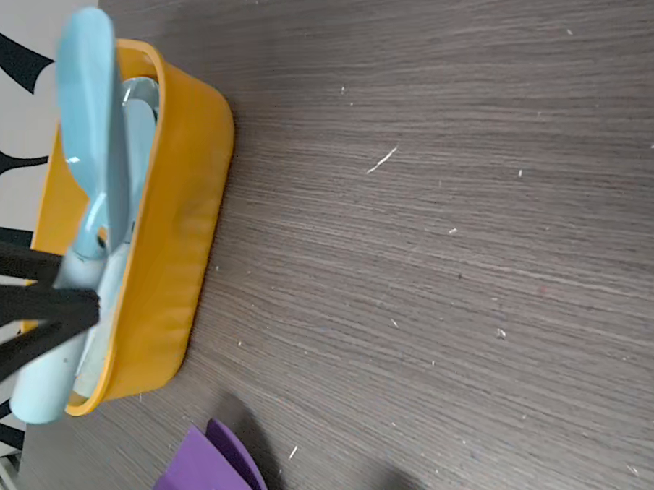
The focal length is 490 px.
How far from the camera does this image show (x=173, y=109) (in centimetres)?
32.0

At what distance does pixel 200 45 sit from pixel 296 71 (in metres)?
0.13

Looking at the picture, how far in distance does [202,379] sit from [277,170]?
15.5 cm

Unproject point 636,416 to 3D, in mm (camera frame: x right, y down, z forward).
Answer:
(122, 63, 175)

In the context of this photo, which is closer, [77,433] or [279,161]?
[279,161]

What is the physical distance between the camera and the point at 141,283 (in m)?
0.34

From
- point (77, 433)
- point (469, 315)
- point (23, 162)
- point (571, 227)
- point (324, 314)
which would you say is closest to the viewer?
point (571, 227)

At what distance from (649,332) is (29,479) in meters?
0.62

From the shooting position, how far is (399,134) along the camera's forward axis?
26.9cm

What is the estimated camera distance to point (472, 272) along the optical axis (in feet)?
0.75

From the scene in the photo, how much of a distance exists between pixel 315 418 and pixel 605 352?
0.557 ft

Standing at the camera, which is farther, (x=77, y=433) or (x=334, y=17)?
(x=77, y=433)

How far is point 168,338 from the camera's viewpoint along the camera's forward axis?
36.5 centimetres

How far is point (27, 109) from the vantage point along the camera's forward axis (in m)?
0.60

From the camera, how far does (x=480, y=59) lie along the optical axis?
9.37 inches

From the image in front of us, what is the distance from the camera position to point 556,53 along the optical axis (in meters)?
0.21

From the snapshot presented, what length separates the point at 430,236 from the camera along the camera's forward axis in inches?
9.79

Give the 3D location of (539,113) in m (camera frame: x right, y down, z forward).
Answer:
(0.099, -0.057, 0.214)

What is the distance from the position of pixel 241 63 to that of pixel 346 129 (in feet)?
0.42

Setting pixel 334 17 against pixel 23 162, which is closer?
pixel 334 17

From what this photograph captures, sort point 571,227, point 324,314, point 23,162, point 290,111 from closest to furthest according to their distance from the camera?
point 571,227
point 324,314
point 290,111
point 23,162

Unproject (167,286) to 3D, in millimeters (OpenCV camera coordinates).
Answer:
(-105, 27, 351)
